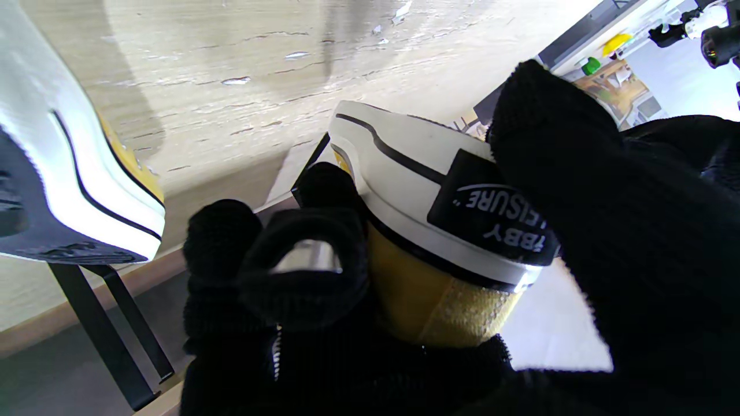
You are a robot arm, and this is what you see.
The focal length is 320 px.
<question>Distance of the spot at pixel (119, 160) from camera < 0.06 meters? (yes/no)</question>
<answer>no</answer>
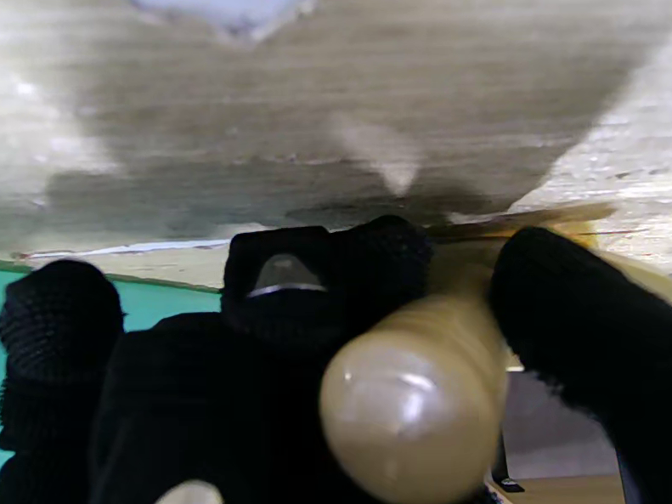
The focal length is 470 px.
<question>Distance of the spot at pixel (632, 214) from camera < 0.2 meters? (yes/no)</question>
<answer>yes</answer>
